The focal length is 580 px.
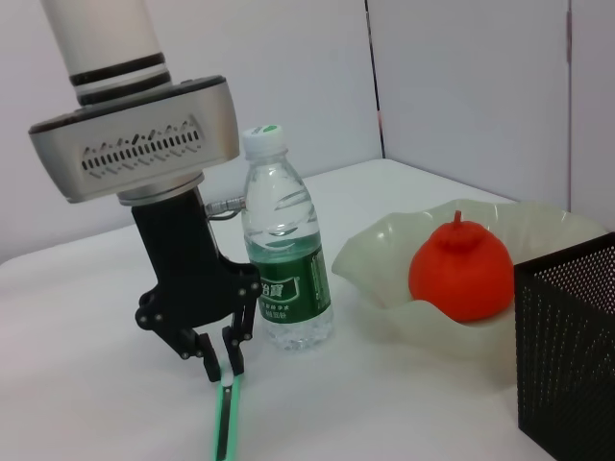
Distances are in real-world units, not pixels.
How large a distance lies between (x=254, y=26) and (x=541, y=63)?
420 mm

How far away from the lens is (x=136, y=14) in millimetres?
305

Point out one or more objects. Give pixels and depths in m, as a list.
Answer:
- art knife (226, 426): 0.399 m
- bottle (283, 260): 0.441 m

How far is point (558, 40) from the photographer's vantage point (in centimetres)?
57.0

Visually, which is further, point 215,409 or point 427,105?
point 427,105

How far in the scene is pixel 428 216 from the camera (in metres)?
0.57

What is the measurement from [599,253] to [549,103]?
31.8cm

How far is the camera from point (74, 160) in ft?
0.97

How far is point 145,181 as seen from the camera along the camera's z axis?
30.8cm

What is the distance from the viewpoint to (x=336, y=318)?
511mm

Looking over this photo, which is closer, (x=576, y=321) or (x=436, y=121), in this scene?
(x=576, y=321)

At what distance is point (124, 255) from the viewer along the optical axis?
2.425 ft

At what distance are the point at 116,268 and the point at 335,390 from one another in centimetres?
38.8

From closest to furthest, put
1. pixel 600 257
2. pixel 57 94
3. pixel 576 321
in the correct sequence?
pixel 576 321 → pixel 600 257 → pixel 57 94

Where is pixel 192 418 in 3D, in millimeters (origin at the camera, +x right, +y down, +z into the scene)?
(-86, 132, 415)

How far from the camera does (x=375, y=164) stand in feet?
3.11

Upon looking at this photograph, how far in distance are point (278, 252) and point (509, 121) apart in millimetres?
368

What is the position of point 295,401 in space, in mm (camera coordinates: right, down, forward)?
(-13, 121, 413)
